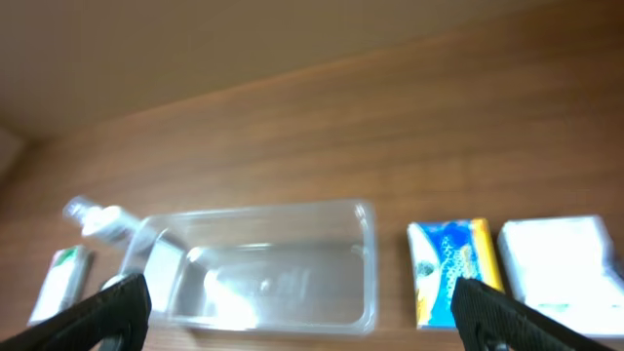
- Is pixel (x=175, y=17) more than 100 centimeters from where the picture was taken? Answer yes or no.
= no
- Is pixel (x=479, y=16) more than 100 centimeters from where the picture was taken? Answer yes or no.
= no
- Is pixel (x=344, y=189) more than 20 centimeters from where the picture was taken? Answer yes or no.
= yes
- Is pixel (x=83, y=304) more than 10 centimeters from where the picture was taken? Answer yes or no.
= no
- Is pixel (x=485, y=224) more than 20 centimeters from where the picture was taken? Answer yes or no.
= yes
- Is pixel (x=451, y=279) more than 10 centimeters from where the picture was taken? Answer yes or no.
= yes
